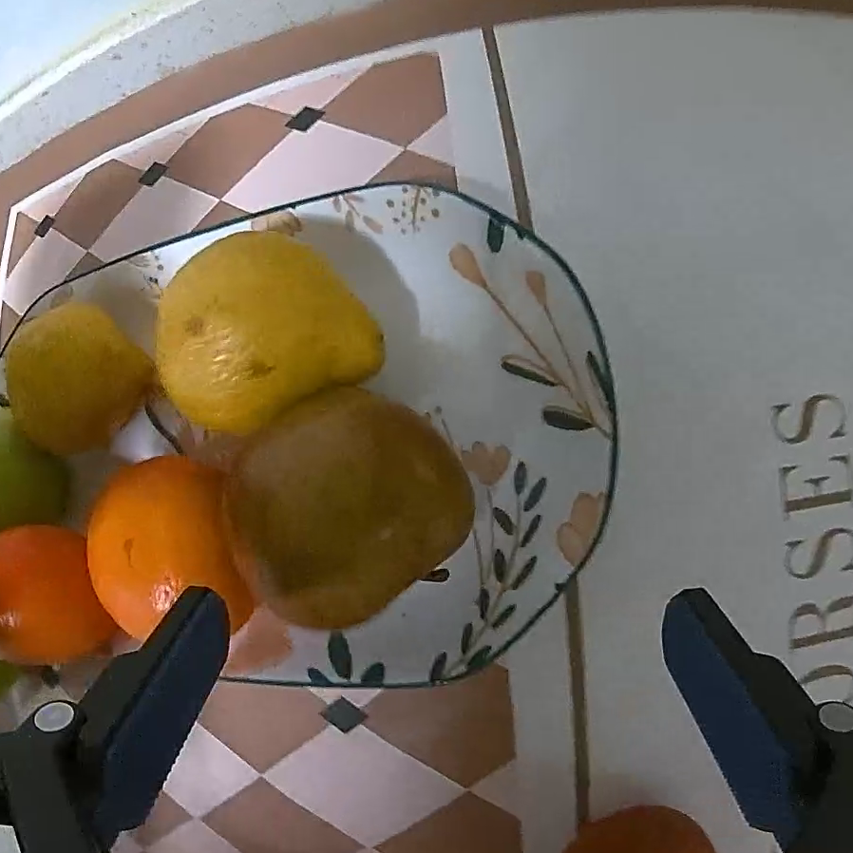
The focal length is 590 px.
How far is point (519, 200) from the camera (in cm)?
20.1
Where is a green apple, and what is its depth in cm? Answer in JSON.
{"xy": [7, 477], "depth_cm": 18.4}
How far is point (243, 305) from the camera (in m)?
0.145
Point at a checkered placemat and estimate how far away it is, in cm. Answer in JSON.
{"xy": [781, 263], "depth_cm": 17.8}
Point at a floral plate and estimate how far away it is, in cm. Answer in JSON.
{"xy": [543, 320], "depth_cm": 17.4}
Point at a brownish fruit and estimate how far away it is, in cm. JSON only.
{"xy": [349, 505], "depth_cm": 13.4}
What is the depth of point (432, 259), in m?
0.189
